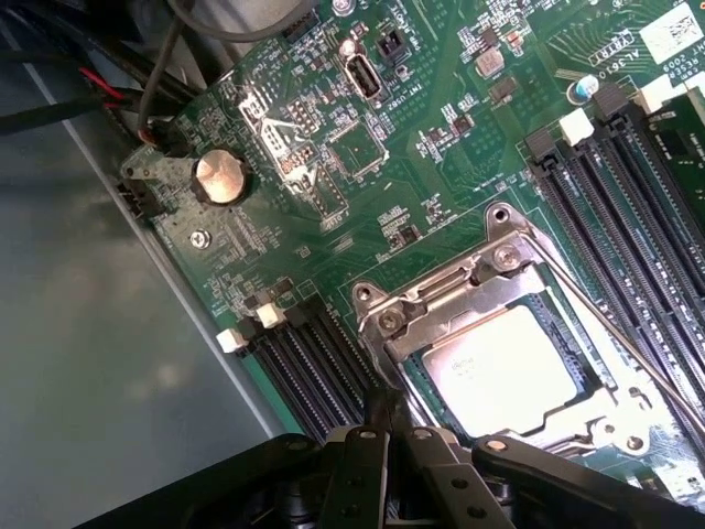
In the sentence 'the cpu is ___ than the coin battery at (x=221, y=177)', which word makes the sentence true, bigger or smaller?
Options: smaller | bigger
bigger
Does a push to the right in the image carry the cpu toward or away from the coin battery at (x=221, y=177)?
Options: away from | toward
away from
If some code reports x(the coin battery at (x=221, y=177)) < x(the cpu) for this photo, which way across the image, right or left, does its x-axis run?
Options: left | right
right
Does the cpu need a smaller clear spot on the shelf than the coin battery at (x=221, y=177) before the robot sets it down?
Options: yes | no
no
